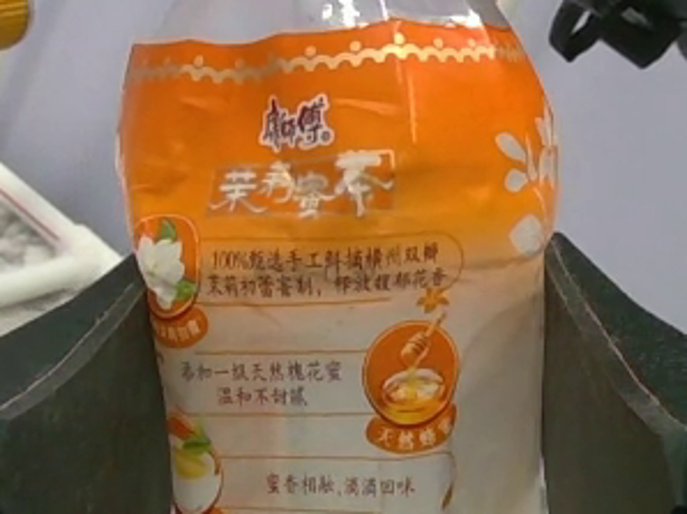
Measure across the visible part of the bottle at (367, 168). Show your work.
Real size ≈ 5.7 cm
Endpoints: (123, 168), (556, 168)
Size in pixels = 556 - 123 = 433 px
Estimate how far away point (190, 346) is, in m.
0.111
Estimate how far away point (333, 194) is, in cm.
10.4
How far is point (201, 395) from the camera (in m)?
0.111
